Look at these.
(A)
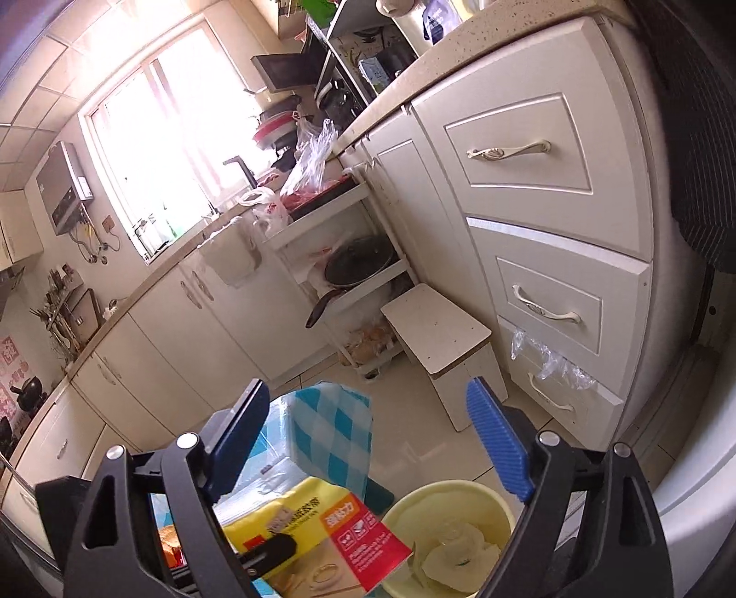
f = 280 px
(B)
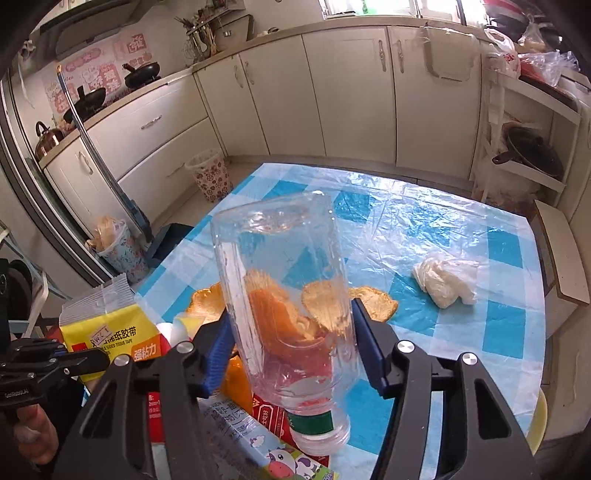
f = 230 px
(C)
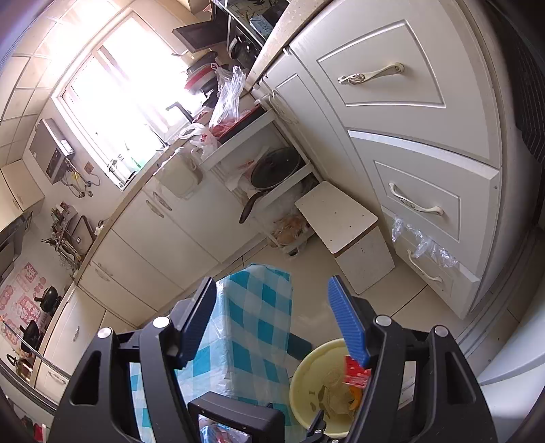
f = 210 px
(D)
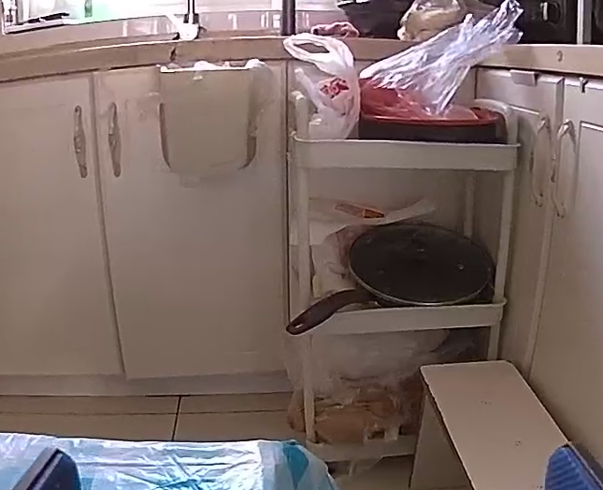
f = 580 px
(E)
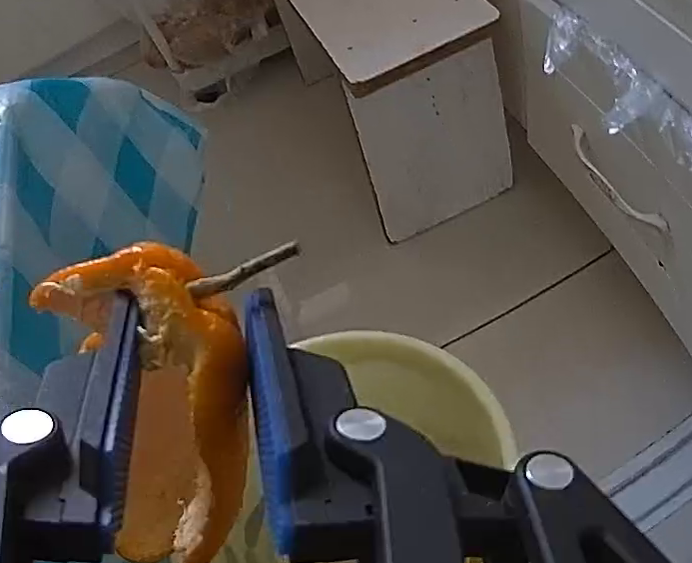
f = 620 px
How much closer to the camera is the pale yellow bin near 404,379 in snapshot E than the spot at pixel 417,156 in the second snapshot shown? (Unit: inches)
17.0 in
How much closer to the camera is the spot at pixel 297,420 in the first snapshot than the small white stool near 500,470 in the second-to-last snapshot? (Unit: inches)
9.1 in
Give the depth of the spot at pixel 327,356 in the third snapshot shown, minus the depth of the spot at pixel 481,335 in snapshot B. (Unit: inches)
9.6 in
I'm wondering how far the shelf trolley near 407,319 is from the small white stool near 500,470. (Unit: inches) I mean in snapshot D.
13.2 in
